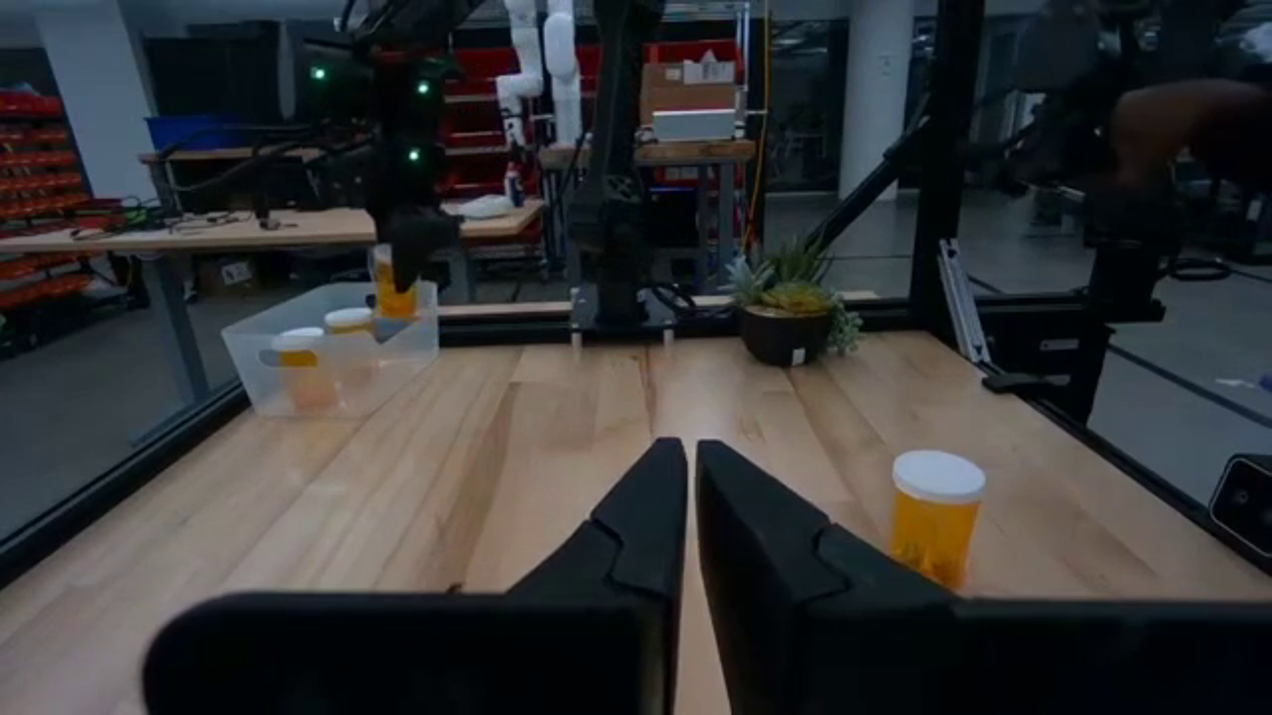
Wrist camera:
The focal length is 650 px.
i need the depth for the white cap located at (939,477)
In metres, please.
0.337

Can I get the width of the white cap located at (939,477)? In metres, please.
0.046

